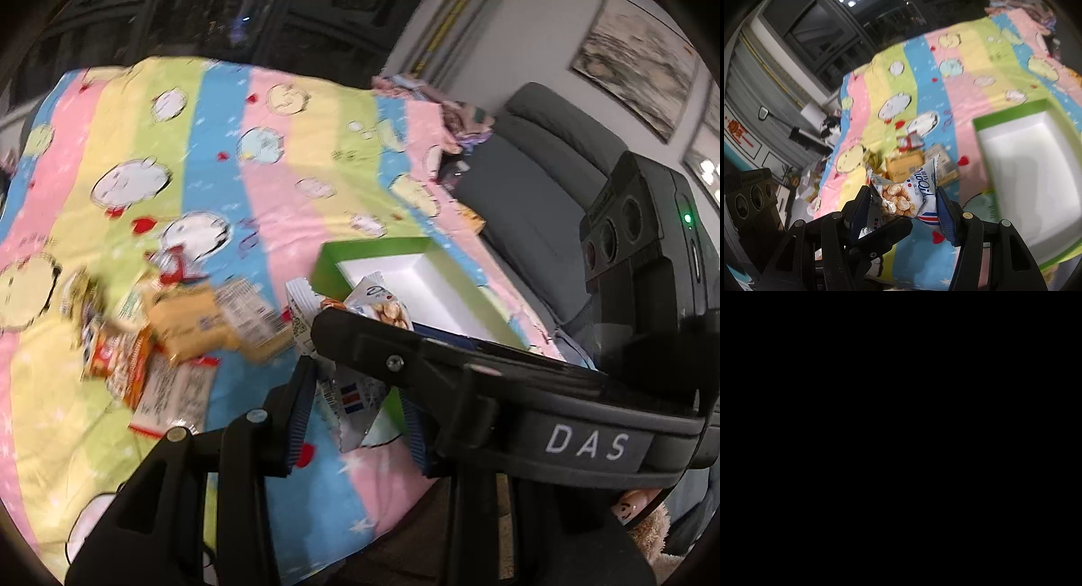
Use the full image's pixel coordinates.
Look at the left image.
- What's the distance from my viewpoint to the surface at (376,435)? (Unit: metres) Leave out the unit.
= 0.248
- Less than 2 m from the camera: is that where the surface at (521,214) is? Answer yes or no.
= yes
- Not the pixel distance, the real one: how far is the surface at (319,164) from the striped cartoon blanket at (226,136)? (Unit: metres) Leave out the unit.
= 0.237
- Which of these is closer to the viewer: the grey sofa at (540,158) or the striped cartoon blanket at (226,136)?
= striped cartoon blanket
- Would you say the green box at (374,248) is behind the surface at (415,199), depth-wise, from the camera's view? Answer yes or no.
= no
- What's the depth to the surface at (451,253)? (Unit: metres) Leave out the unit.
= 0.593
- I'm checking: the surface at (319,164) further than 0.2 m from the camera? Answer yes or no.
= yes
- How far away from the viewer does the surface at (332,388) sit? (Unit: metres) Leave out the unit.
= 0.102
